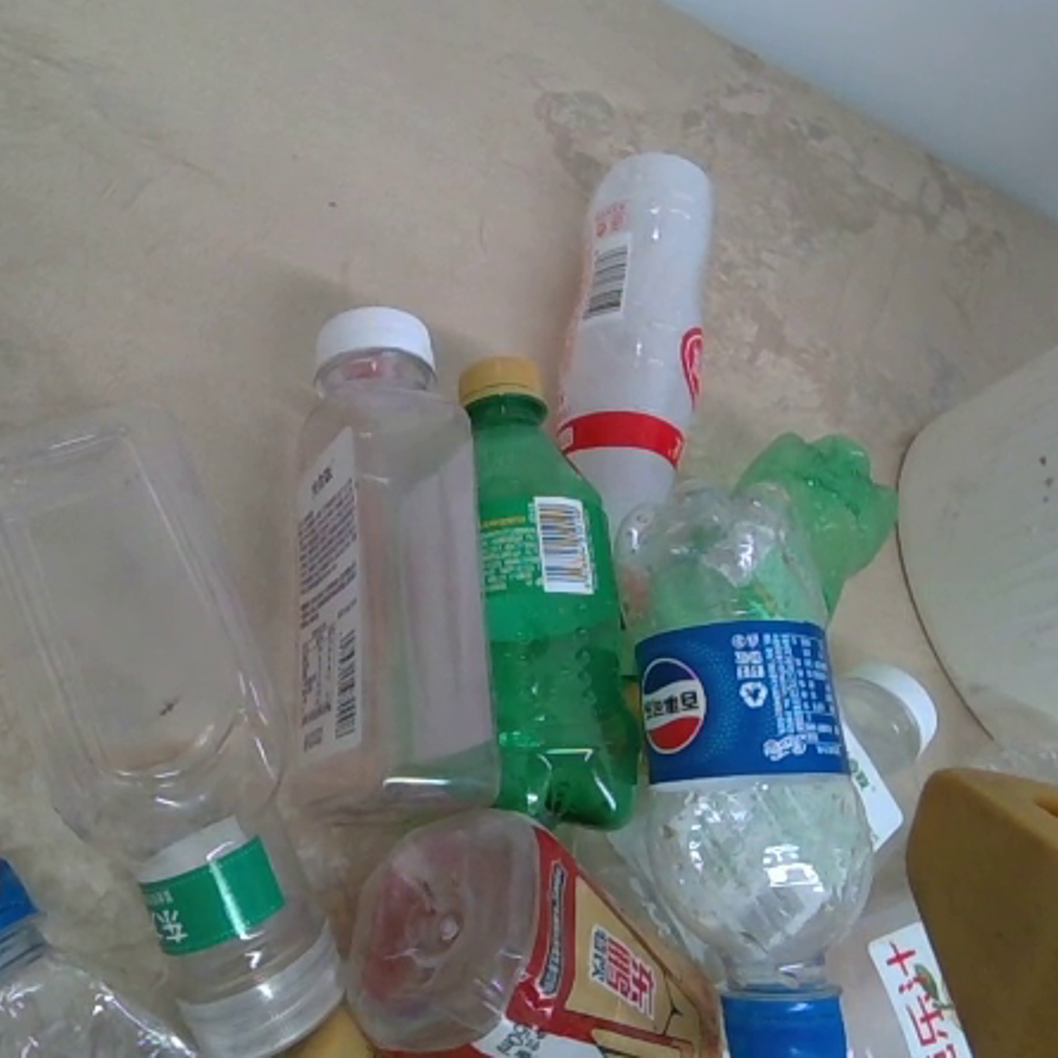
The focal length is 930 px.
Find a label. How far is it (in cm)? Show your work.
Position in the image: (740, 702)
Edge pixels: (642, 710), (834, 692)
Size in the image = √((834 − 642)² + (710 − 692)²) = 193 px
True size ≈ 5.3 cm
Distance from the camera = focal length × true size / size in the image = 930 × 5.3 / 193 = 25.5 cm
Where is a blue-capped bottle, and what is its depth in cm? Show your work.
Position in the image: (757, 814)
Edge pixels: (652, 782), (848, 761)
Size in the image = √((848 − 652)² + (782 − 761)²) = 197 px
True size ≈ 5.3 cm
Distance from the camera = focal length × true size / size in the image = 930 × 5.3 / 197 = 25.0 cm
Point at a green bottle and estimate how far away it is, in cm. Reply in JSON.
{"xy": [571, 735], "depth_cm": 26.9}
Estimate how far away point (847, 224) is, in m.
0.56
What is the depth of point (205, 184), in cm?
35.8
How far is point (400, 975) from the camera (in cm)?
22.4
